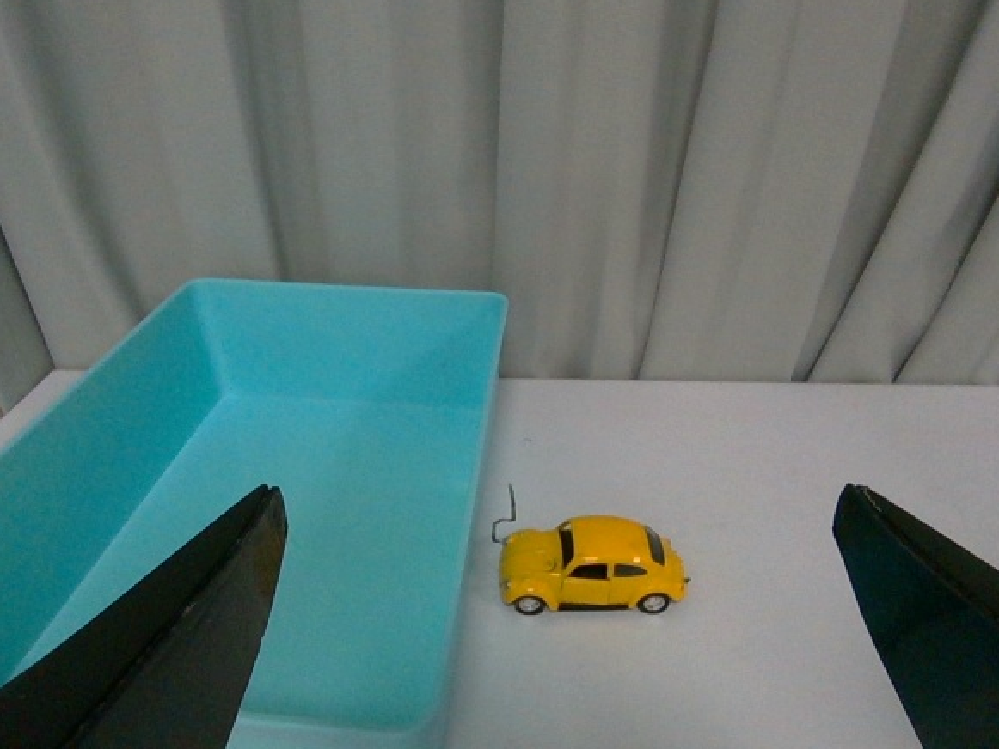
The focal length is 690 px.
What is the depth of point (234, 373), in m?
0.54
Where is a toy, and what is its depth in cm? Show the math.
Location: (594, 560)
Opposite edges: (500, 566), (681, 563)
Size in the image = sqrt((681 - 500)**2 + (566 - 563)**2) = 181 px
Physical size ~ 10.2 cm
Depth = focal length * physical size / size in the image = 690 * 10.2 / 181 = 38.9 cm
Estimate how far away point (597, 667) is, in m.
0.36
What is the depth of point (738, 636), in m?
0.38
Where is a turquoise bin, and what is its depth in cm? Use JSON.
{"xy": [344, 397], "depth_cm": 54.8}
